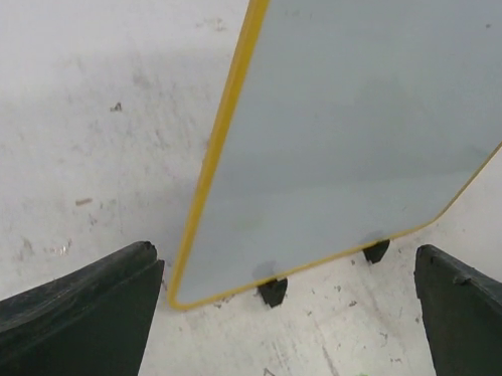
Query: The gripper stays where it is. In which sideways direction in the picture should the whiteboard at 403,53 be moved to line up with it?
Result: Left.
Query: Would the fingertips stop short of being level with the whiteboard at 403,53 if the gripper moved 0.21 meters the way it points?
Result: No.
